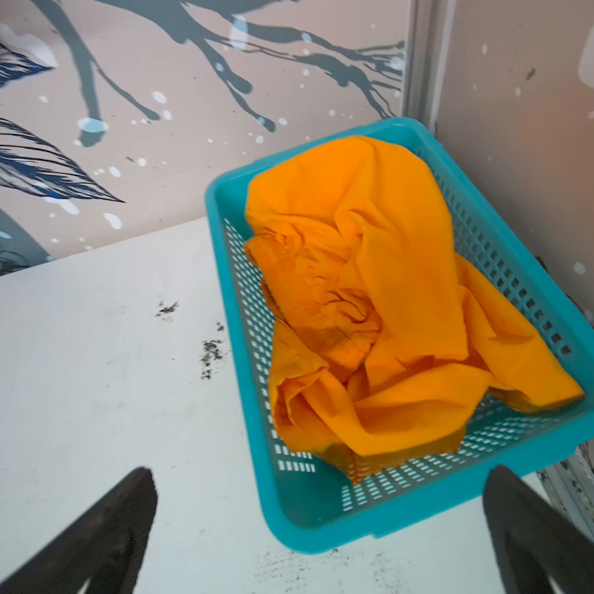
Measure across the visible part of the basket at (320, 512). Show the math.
Real span ≈ 26.1 cm
Edge pixels: (238, 380), (537, 261)
Span in pixels = √((537 − 238)² + (380 − 261)²) = 322 px
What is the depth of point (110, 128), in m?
0.404
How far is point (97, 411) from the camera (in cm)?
36.9
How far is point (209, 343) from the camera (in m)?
0.396
